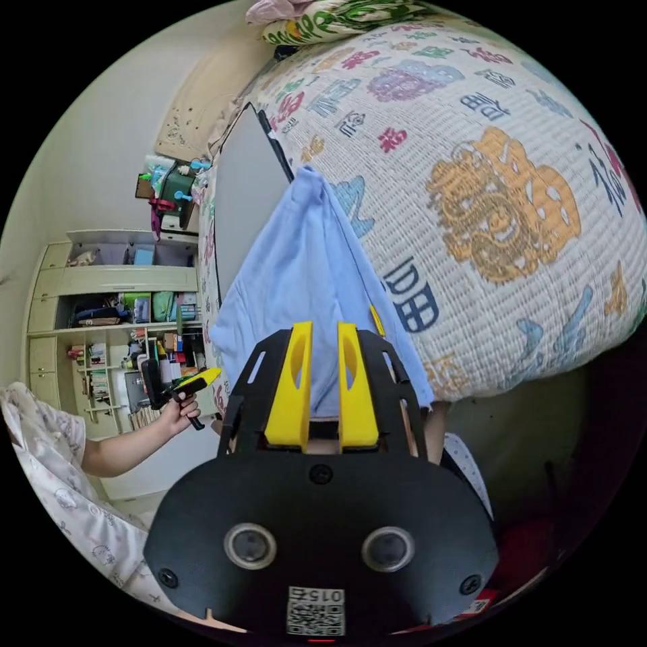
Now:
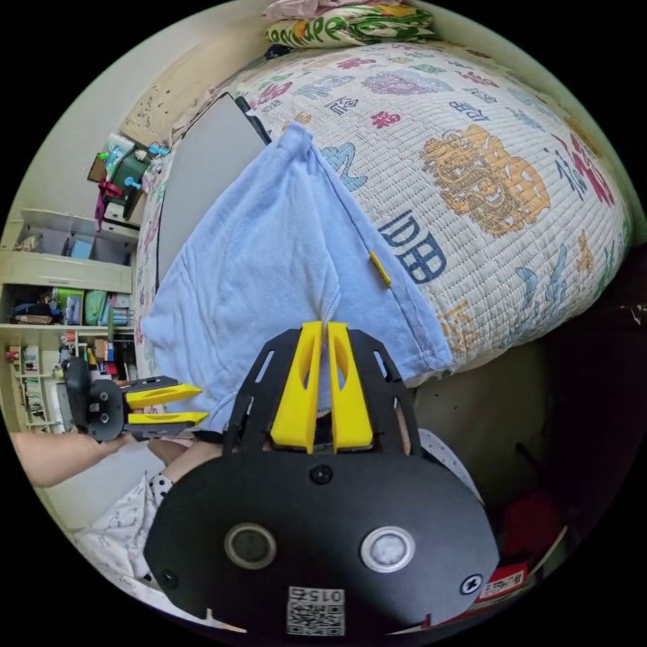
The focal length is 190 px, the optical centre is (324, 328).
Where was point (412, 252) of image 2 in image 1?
[409, 302]
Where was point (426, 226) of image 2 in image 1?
[425, 275]
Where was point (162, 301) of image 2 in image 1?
[225, 317]
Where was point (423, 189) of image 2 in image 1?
[426, 232]
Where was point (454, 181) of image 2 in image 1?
[459, 219]
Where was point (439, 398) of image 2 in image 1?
[475, 406]
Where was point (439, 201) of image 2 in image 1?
[441, 246]
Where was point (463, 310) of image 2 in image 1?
[450, 359]
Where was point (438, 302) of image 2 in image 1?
[426, 351]
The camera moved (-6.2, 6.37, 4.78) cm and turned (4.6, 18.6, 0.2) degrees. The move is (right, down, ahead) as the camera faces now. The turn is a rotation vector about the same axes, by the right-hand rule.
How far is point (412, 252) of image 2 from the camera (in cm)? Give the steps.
Match in image 1: (409, 302)
Lens distortion: too large to triangulate
Depth by eye: about 17.0 cm
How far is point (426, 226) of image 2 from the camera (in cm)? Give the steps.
Match in image 1: (425, 275)
Lens distortion: too large to triangulate
Depth by eye: about 16.3 cm
